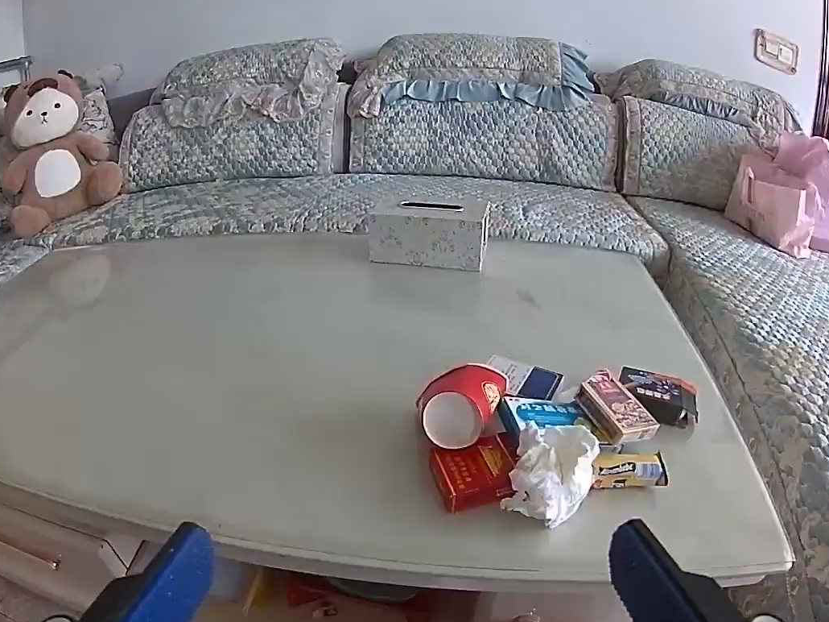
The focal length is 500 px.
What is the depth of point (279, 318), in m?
0.663
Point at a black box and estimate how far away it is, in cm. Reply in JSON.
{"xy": [660, 396], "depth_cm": 47.7}
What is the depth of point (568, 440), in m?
0.376
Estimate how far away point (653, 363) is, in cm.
57.4
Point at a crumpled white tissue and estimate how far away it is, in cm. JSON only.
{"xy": [550, 468], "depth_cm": 37.4}
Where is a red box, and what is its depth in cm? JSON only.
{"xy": [472, 477], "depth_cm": 40.3}
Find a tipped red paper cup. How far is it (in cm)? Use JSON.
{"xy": [460, 404], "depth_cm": 41.1}
